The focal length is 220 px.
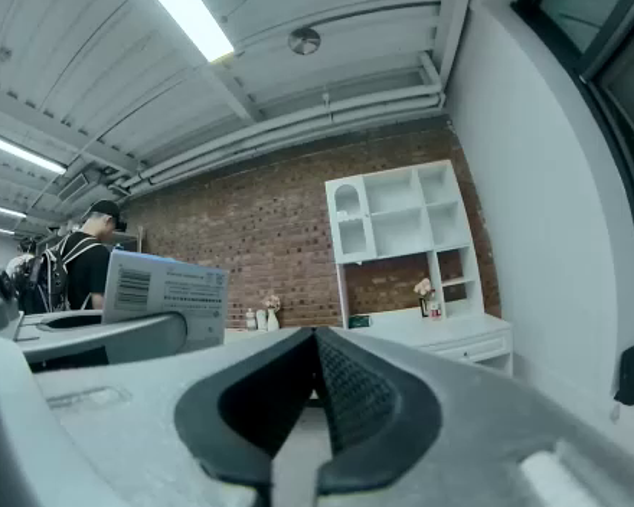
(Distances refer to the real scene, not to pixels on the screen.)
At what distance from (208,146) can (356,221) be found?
160.6 cm

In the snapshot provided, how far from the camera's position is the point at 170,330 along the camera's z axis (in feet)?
0.437

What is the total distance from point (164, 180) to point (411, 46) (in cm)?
304.2

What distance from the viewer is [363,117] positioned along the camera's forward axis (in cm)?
167.7

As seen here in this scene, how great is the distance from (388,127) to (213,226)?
2127 mm

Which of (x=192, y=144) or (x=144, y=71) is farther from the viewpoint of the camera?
(x=192, y=144)

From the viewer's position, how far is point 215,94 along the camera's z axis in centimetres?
158.7

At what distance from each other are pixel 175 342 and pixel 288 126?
2.079m

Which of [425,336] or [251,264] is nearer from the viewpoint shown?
[425,336]

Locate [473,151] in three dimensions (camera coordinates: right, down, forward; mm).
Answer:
(1382, -840, 1515)

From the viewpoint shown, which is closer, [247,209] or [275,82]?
[275,82]

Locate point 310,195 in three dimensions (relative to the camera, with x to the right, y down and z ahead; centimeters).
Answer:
(-6.2, -55.5, 201.2)

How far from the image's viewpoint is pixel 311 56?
1.351 meters

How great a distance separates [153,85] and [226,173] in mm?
1193

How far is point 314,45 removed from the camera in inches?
36.89

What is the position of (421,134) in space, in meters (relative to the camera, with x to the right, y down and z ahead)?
(1.026, -1.122, 1.774)

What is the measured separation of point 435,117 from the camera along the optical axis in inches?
68.40

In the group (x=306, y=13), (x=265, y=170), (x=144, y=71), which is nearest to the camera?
(x=306, y=13)

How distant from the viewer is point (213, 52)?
0.902 meters

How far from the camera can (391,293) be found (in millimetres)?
1799

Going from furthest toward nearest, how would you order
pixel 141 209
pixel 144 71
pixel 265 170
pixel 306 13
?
pixel 141 209
pixel 265 170
pixel 144 71
pixel 306 13

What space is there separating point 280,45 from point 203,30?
70.4cm

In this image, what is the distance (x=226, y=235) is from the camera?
7.227ft
